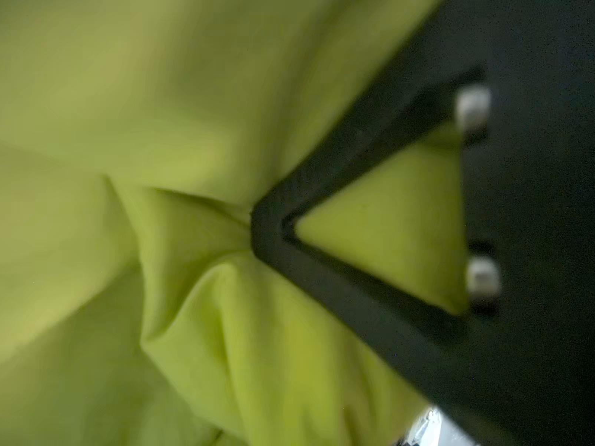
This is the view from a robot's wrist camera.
(1) Need depth of the spot at pixel (525, 249) from the camera.
Solution: ~1.5 inches.
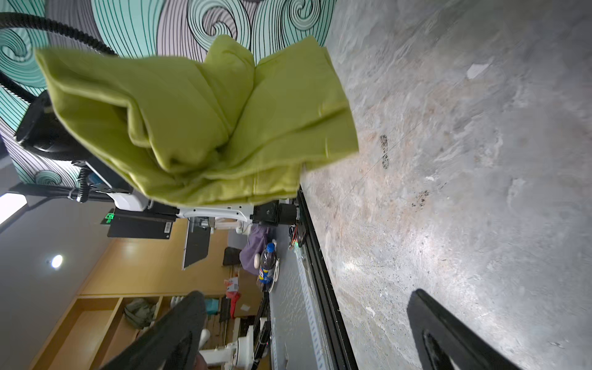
(2) Need depth of the spot at pixel (435, 115) from the camera.
Solution: ~9.9 inches.
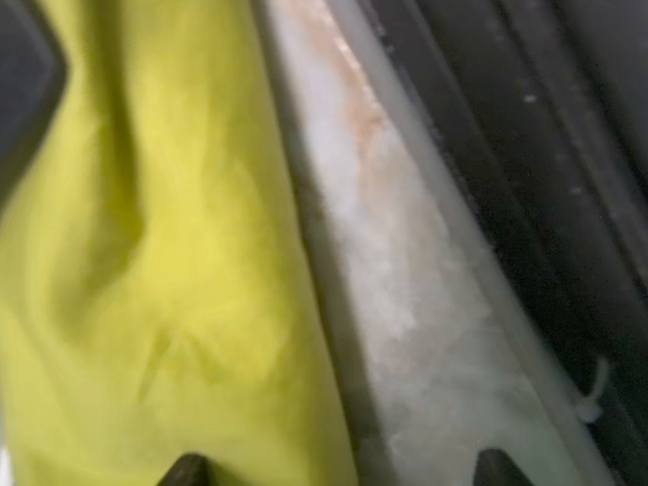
(3) Need depth of the spot at pixel (507, 131) from the camera.
Solution: ~3.1 inches.
